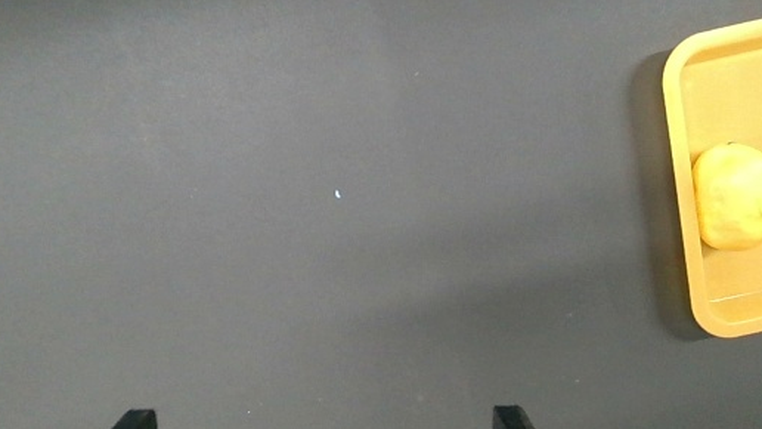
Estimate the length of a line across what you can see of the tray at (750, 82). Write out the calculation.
Real size ≈ 26.6 cm
Edges: (747, 22), (747, 333)
Size in pixels = 333 - 22 = 311 px
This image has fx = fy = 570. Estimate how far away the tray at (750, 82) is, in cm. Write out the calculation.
Depth = focal length * real size / size in pixels = 570 * 26.6 / 311 = 48.8 cm
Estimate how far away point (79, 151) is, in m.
0.491
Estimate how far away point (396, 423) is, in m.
0.538
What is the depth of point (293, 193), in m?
0.501
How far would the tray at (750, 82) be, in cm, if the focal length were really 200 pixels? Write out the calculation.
Depth = focal length * real size / size in pixels = 200 * 26.6 / 311 = 17.1 cm
